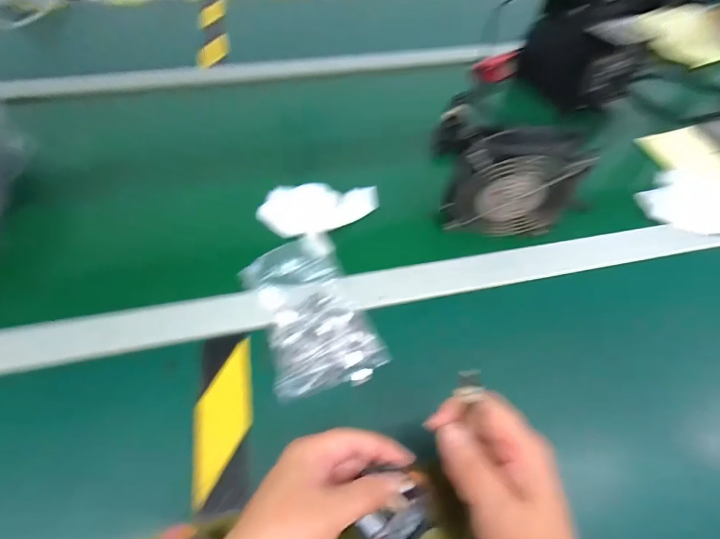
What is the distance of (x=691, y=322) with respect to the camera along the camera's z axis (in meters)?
0.465

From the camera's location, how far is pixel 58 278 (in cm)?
54.8

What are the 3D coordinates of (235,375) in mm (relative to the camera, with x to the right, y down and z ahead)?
(-111, 96, 343)

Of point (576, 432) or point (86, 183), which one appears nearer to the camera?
point (576, 432)

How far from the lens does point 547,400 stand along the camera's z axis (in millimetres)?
576

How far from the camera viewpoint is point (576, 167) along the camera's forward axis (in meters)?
0.369

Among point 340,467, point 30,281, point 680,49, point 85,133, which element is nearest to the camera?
point 340,467

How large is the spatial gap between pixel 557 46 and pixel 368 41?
0.495 m

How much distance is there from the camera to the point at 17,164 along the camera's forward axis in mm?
561

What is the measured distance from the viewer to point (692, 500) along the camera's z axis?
435 millimetres

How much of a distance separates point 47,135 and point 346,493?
0.616 meters

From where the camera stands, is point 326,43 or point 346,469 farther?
point 326,43

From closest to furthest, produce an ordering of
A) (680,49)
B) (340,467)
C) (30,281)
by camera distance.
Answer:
(340,467)
(30,281)
(680,49)

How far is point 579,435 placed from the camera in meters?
0.541

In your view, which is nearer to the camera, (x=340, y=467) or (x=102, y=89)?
(x=340, y=467)

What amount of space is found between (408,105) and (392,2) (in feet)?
0.768

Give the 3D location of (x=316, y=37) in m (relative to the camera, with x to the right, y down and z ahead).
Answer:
(-0.102, -0.541, 0.892)

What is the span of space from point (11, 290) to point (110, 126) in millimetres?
300

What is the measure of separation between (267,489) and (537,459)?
16.5cm

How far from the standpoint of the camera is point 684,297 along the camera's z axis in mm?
474

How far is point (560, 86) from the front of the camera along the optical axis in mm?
603

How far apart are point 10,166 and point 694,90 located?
1.174 m

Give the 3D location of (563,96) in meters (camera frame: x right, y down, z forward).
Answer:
(0.320, -0.273, 0.602)
